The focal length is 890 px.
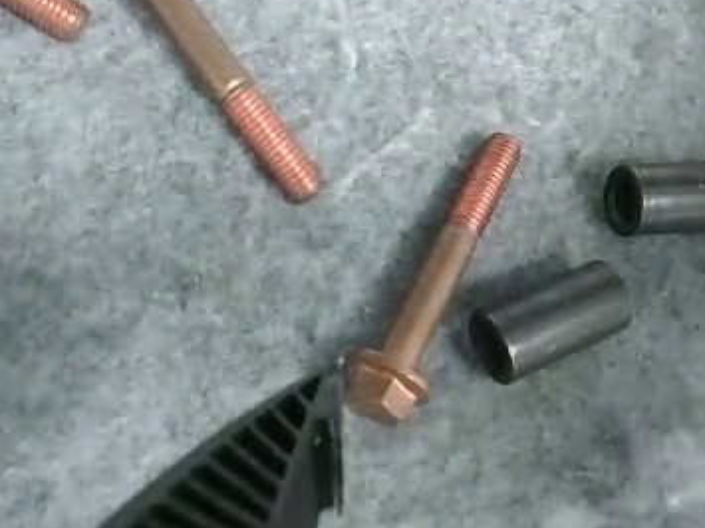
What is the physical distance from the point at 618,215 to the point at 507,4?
62 millimetres

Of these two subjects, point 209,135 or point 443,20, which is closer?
point 209,135

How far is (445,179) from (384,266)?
27 millimetres

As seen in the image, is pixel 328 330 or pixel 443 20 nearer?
pixel 328 330

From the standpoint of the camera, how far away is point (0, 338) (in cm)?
18.1

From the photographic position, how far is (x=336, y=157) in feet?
0.681

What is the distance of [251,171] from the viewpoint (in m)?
0.202

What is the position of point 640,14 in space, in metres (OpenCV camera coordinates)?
(0.078, -0.067, 0.238)

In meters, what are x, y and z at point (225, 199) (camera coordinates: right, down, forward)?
(-0.028, -0.014, 0.199)

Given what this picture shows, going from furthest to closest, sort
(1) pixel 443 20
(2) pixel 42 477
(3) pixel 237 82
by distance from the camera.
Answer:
(1) pixel 443 20, (3) pixel 237 82, (2) pixel 42 477

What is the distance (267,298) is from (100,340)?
0.035 m

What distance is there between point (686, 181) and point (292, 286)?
0.097 meters

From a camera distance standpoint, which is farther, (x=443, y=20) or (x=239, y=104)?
(x=443, y=20)

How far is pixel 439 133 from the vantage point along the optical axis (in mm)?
215

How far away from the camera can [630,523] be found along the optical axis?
0.653ft

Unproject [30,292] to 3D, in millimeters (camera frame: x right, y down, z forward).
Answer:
(-65, 6, 184)

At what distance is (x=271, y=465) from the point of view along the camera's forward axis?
0.112m

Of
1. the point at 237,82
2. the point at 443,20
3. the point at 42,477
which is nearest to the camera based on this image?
the point at 42,477

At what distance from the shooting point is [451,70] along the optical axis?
220 mm

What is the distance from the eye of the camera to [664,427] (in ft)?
0.685

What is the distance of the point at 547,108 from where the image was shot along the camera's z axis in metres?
0.224

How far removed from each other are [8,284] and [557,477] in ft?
0.405

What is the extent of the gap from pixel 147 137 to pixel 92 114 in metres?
0.013
